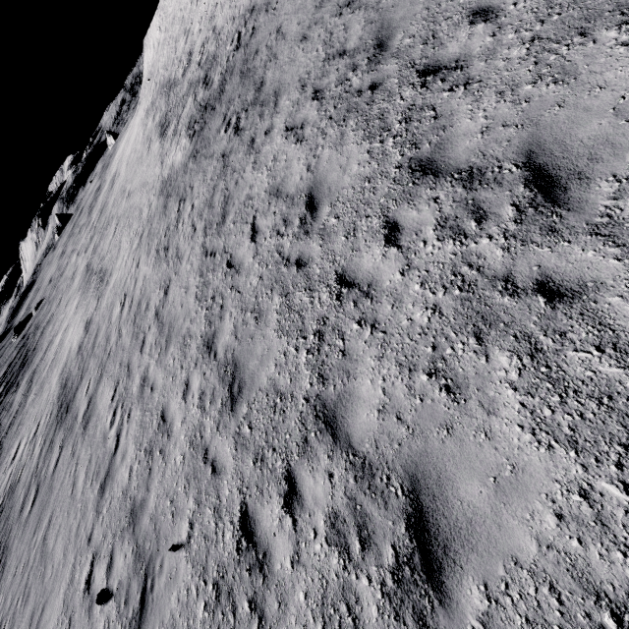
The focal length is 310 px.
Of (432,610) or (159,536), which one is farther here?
(159,536)

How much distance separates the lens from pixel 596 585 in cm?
236

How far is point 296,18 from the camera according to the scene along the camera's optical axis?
37.8 ft

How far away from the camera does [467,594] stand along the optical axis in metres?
2.82

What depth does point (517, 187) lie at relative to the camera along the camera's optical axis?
3830mm

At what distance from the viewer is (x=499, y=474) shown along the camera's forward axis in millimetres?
2967

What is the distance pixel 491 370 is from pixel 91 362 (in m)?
16.5

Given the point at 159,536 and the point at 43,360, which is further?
the point at 43,360

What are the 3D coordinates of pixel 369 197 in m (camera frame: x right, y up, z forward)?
(0.96, 2.07, 5.54)

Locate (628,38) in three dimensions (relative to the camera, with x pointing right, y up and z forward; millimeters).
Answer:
(3574, 3138, 3580)

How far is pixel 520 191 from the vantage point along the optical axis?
379 centimetres

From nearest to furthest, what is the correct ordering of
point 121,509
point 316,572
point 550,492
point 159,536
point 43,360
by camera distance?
point 550,492 < point 316,572 < point 159,536 < point 121,509 < point 43,360

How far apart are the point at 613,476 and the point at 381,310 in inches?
110

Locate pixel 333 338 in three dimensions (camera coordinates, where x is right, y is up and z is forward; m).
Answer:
(0.30, -0.38, 4.93)

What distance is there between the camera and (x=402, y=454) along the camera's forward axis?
11.9ft

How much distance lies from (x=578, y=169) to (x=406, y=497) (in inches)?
160

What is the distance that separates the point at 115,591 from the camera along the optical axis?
6453 millimetres

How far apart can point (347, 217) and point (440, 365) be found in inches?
127

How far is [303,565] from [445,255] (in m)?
4.37

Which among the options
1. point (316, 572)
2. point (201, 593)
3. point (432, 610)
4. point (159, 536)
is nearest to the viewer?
point (432, 610)

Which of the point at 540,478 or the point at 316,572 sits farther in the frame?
the point at 316,572

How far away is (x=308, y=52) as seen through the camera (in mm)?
9680

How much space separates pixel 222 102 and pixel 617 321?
16376mm
